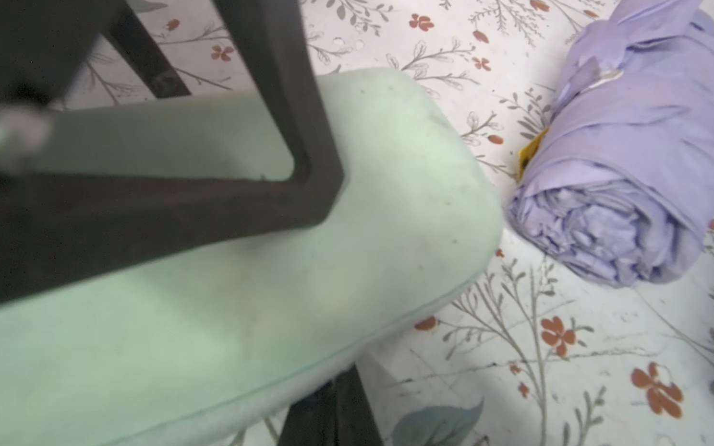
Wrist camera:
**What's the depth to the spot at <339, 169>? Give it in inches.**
3.1

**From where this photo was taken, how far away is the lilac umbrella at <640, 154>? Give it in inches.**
4.4

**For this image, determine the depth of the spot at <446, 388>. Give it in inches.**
4.4

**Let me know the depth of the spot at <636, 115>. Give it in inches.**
4.7

